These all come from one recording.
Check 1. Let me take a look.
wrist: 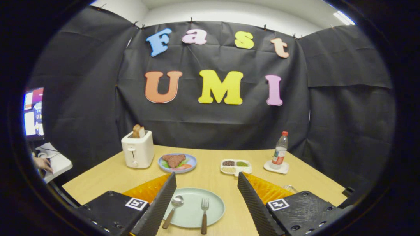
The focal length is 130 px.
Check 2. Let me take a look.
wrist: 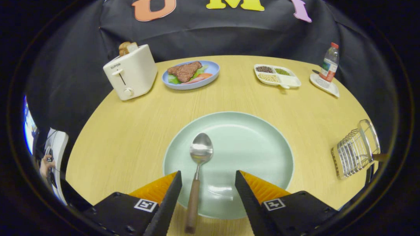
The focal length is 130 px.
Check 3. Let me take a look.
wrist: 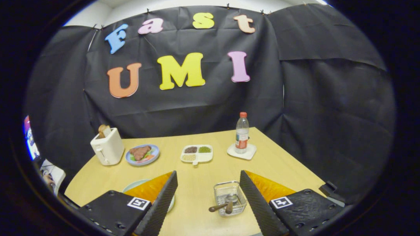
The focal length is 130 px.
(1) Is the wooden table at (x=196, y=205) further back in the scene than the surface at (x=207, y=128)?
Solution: no
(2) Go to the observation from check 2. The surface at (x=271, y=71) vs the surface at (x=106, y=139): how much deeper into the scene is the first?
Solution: 15.2 centimeters
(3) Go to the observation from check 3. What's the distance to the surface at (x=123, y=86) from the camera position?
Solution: 81.3 centimeters
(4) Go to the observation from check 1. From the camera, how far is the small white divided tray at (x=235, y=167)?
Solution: 57.1 centimeters
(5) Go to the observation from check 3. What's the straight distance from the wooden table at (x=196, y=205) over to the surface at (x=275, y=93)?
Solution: 108.8 centimeters
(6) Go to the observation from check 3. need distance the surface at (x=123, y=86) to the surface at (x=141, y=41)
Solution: 47.6 centimeters
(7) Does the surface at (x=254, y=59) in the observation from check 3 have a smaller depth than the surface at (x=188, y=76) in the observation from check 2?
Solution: no
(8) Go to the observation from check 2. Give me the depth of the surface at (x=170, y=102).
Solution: 33.9 centimeters
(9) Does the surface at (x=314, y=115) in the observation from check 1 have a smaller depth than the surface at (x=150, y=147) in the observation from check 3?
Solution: no
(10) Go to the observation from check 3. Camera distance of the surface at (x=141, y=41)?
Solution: 72.9 centimeters
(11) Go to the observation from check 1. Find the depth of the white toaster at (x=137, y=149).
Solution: 46.5 centimeters
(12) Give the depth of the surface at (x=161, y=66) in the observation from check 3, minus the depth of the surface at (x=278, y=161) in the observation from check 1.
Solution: 32.3 centimeters
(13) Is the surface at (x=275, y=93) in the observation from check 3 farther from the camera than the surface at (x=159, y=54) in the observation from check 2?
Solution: yes
